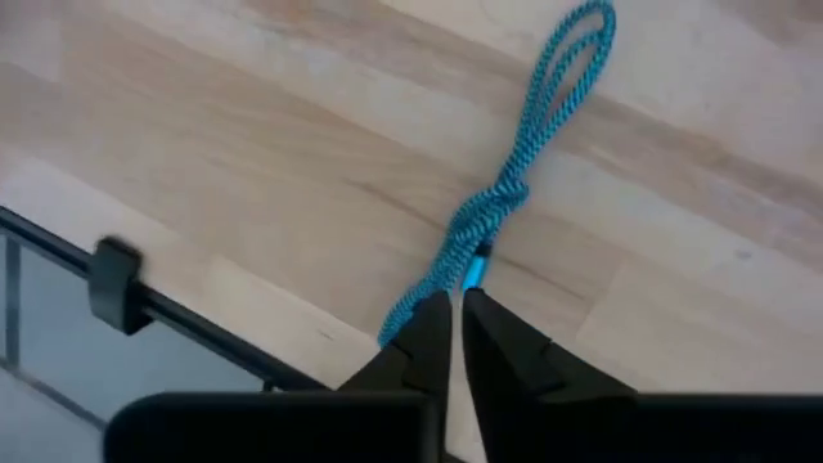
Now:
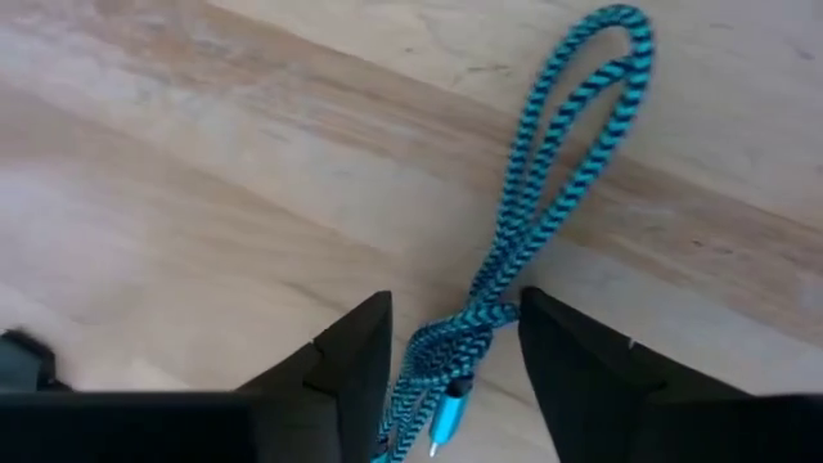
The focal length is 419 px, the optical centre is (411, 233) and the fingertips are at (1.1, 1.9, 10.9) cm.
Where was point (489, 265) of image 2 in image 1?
[512, 158]
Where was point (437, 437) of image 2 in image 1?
[468, 284]
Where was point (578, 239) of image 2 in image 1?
[569, 150]
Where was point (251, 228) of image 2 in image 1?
[334, 142]
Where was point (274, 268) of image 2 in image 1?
[346, 172]
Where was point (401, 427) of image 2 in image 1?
[448, 272]
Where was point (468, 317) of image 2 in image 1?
[497, 189]
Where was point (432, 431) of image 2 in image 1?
[464, 281]
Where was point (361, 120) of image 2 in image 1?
[429, 65]
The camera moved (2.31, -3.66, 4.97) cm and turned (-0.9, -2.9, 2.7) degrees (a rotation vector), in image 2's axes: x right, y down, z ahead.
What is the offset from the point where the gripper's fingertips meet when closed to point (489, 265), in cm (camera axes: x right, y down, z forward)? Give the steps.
Same point in image 1: (512, 158)
Lens distortion: small
With the camera's turn undone = (512, 158) rotated by (0.9, 2.9, -2.7) degrees = (531, 145)
Disparity in y = 145 - 265 = -120 px
Pixels from centre = 145 - 233 = -88 px
Depth = (focal length * move down - pixels from centre * move ahead) / disparity = (419 * (-3.66) - (-88) * 4.97) / (-120) = (-1533.54 - (-437.36)) / (-120) = -1096.18 / (-120) = 9.1 cm
Right of the camera = (x - centre x) * depth / focal length = (489 - 411) * 9.1 / 419 = 1.7 cm
Down from the camera = (y - centre y) * depth / focal length = (265 - 233) * 9.1 / 419 = 0.7 cm
Offset = (right, down, depth) - fingertips = (1.7, 0.7, 9.1) - (1.1, 1.9, 10.9) = (0.6, -1.2, -1.8) cm
Between the fingers? maybe
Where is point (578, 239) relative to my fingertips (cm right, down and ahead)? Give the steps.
Same point in image 1: (569, 150)
Lens distortion: small
With the camera's turn undone = (569, 150) rotated by (0.9, 2.9, -2.7) degrees = (590, 133)
Disparity in y = 133 - 239 = -106 px
Pixels from centre = 133 - 233 = -100 px
Depth = (focal length * move down - pixels from centre * move ahead) / disparity = (419 * (-3.66) - (-100) * 4.97) / (-106) = (-1533.54 - (-497)) / (-106) = -1036.54 / (-106) = 9.8 cm
Right of the camera = (x - centre x) * depth / focal length = (578 - 411) * 9.8 / 419 = 3.9 cm
Down from the camera = (y - centre y) * depth / focal length = (239 - 233) * 9.8 / 419 = 0.1 cm
Offset = (right, down, depth) - fingertips = (3.9, 0.1, 9.8) - (1.1, 1.9, 10.9) = (2.8, -1.8, -1.1) cm
Between the fingers? no
